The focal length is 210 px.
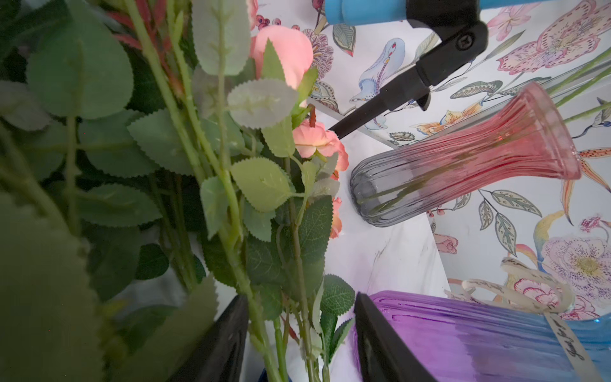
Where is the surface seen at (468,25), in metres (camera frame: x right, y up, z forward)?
(0.114, 0.104, 0.147)

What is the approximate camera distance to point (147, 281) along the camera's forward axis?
0.112 m

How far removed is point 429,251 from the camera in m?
0.480

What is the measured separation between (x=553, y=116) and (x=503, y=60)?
26.3 centimetres

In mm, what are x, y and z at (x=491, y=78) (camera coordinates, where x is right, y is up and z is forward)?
(355, 191, 403)

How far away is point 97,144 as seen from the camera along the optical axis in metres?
0.084

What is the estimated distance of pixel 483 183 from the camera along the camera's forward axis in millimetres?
240

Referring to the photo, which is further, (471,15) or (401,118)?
(401,118)

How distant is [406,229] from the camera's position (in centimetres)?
42.9

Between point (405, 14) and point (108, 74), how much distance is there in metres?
0.193

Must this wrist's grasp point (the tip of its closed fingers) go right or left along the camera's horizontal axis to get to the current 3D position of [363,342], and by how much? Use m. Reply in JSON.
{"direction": "right", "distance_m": 0.024}

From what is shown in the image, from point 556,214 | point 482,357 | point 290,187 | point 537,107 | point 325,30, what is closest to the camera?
point 290,187

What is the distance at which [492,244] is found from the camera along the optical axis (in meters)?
0.505

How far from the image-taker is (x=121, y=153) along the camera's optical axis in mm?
90

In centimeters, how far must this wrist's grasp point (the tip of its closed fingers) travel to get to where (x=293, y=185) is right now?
6.4

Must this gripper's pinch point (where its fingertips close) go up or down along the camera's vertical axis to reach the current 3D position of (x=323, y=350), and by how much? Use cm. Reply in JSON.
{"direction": "down", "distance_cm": 5.6}

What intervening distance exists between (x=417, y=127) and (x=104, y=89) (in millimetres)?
581

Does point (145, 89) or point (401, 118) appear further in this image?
point (401, 118)

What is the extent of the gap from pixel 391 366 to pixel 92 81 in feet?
0.459

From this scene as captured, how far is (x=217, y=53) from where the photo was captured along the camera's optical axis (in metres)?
0.076

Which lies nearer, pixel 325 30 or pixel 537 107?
pixel 537 107

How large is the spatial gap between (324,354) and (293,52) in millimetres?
191

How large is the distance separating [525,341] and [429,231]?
1.304ft

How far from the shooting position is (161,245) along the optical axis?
12.7 cm

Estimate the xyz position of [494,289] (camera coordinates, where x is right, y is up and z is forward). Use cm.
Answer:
(18.3, -9.3, 20.4)

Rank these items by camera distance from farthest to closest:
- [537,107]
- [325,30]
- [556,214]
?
[556,214], [325,30], [537,107]

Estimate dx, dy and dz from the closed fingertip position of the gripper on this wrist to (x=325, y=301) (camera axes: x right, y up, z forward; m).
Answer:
(0.017, -0.033, 0.069)
